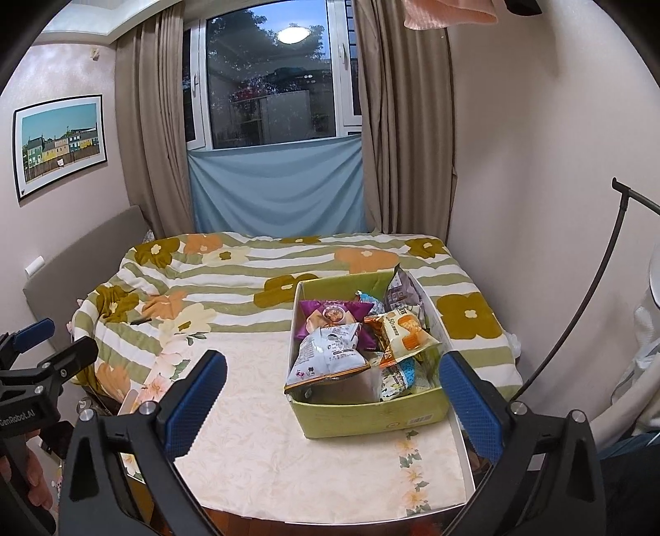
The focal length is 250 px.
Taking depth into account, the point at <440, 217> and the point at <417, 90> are 0.82 meters apart.
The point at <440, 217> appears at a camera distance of 1.48 meters.
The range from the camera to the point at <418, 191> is 1.45 meters.
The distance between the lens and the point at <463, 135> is 1.10 meters.
